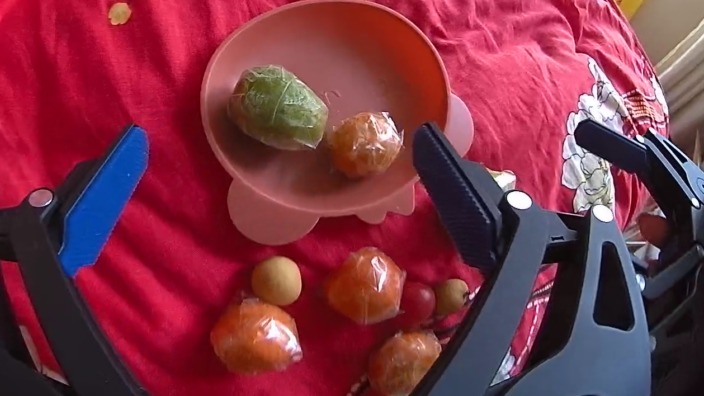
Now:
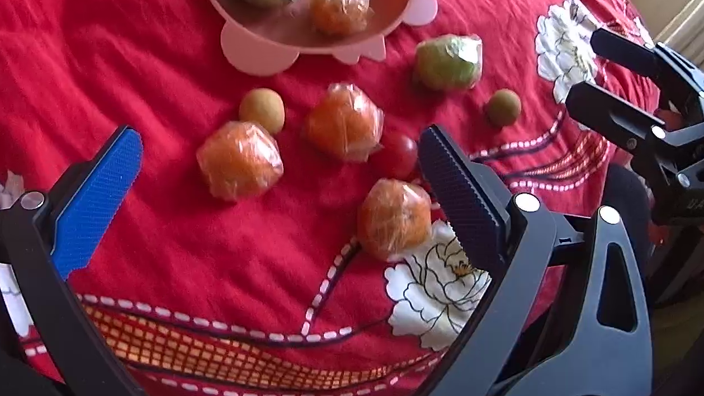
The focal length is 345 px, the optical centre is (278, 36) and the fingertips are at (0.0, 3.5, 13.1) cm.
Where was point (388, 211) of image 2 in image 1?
[401, 370]
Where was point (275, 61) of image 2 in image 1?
[292, 229]
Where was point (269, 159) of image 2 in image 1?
[287, 350]
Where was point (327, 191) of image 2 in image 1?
[341, 343]
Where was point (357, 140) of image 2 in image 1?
[377, 313]
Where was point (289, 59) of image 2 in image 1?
[308, 226]
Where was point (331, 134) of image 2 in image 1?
[351, 308]
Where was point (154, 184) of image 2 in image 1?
[168, 356]
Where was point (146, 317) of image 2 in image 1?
out of view
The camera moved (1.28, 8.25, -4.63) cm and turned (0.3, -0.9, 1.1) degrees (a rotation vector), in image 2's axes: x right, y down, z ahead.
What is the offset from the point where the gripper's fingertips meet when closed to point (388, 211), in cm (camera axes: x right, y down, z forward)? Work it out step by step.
In image 1: (401, 370)
Lens distortion: too large to triangulate
Estimated depth ≈ 14.7 cm
Right of the camera ≈ 5.4 cm
Down from the camera ≈ 8.6 cm
Offset = (right, down, depth) − fingertips = (5.4, 8.6, 14.7) − (0.0, 3.5, 13.1) = (5.4, 5.1, 1.6) cm
Is that point where the fingertips would close? no
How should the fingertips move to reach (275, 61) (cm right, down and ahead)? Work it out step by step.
In image 1: (292, 229)
Lens distortion: too large to triangulate
Estimated depth ≈ 20.1 cm
Right of the camera = (x − centre x) × depth / focal length = (275 − 278) × 20.1 / 345 = -0.2 cm
Down from the camera = (y − centre y) × depth / focal length = (61 − 36) × 20.1 / 345 = 1.5 cm
Offset = (right, down, depth) − fingertips = (-0.2, 1.5, 20.1) − (0.0, 3.5, 13.1) = (-0.2, -2.0, 7.0) cm
Is that point where the fingertips would close? no
